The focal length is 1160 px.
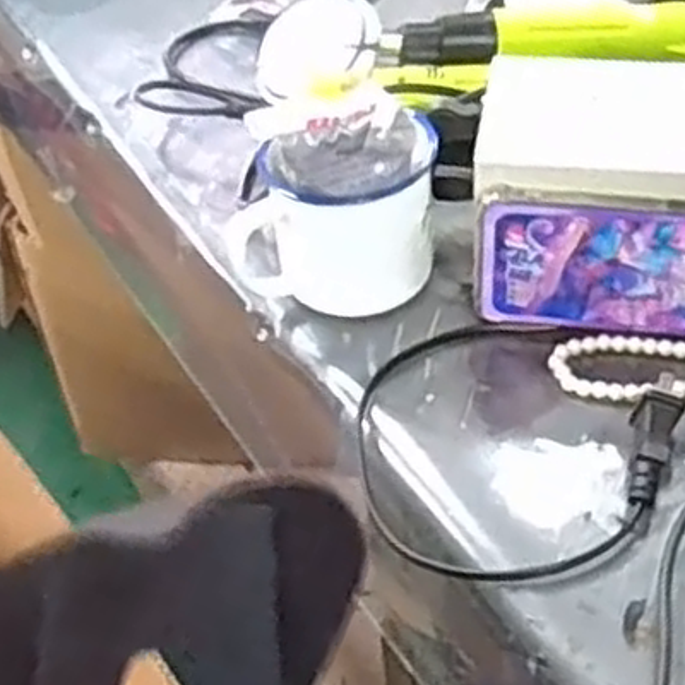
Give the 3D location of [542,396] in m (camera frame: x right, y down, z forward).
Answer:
(0.096, 0.026, 0.554)

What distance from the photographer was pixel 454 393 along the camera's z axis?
1.863 feet

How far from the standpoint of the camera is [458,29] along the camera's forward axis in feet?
2.283

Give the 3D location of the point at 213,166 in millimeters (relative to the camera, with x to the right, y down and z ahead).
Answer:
(-78, -106, 702)

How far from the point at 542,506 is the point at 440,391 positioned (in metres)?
0.085

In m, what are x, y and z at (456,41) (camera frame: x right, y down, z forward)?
(0.068, -0.180, 0.692)

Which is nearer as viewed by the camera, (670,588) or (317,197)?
(670,588)

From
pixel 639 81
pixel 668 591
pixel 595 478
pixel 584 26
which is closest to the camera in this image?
pixel 668 591

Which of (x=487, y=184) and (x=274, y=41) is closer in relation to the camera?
(x=487, y=184)

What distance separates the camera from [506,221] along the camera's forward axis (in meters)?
0.537

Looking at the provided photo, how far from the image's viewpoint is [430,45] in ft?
2.273

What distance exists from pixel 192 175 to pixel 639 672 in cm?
40.0

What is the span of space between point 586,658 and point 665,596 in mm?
41

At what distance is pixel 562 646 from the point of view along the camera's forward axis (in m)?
0.456

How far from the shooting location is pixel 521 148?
0.543 metres

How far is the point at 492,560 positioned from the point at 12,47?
1.955 ft

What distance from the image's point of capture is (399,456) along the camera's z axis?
536mm

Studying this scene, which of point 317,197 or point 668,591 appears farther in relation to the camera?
point 317,197

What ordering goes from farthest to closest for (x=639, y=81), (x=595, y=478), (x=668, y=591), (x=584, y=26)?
(x=584, y=26), (x=639, y=81), (x=595, y=478), (x=668, y=591)

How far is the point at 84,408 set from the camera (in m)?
1.331

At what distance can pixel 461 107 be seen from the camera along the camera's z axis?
59.7 cm

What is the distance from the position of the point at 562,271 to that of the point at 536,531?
0.128 m

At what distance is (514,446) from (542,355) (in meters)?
0.056
